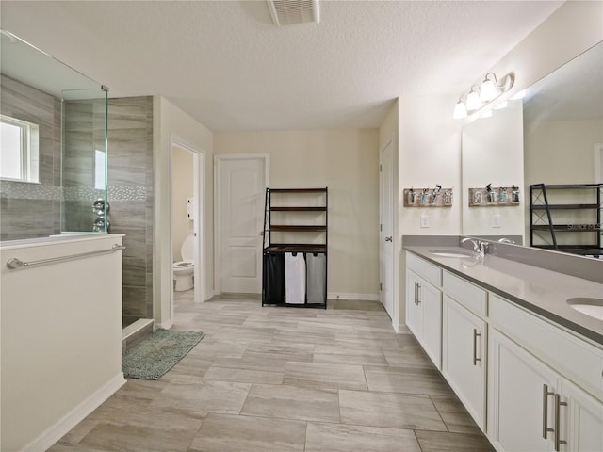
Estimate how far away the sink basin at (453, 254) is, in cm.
220.0
